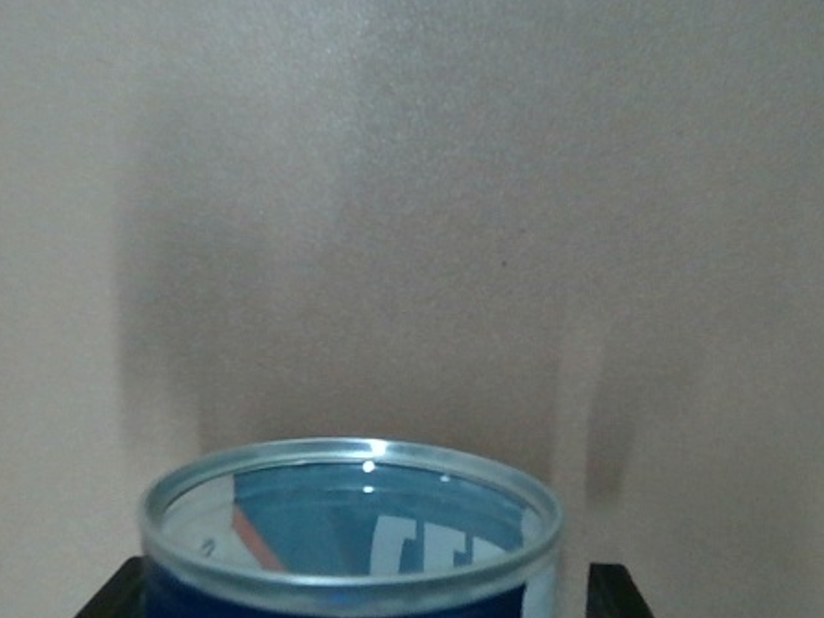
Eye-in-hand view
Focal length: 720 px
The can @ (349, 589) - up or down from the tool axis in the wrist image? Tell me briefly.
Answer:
Go up.
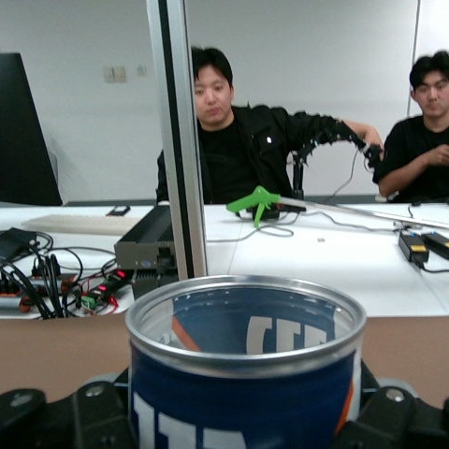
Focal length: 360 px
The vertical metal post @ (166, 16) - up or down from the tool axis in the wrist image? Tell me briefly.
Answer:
Go up.
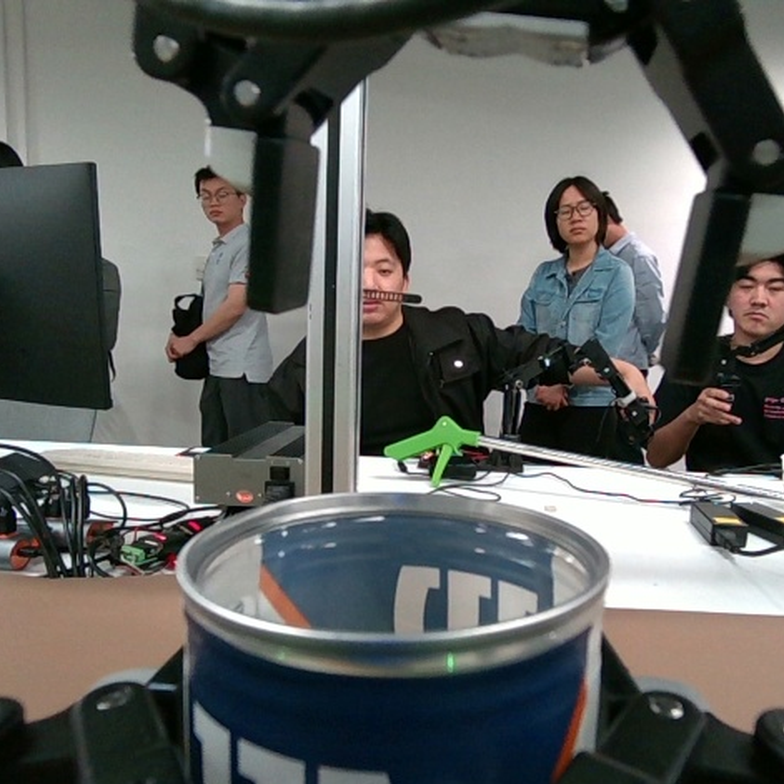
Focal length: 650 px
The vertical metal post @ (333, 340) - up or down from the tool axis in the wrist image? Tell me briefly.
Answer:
Go up.
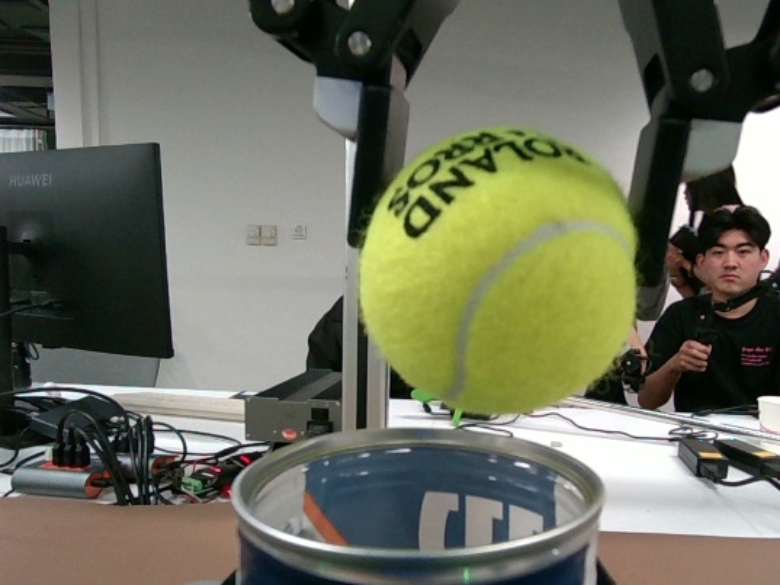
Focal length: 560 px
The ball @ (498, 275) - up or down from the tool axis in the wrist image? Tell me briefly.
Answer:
Go up.
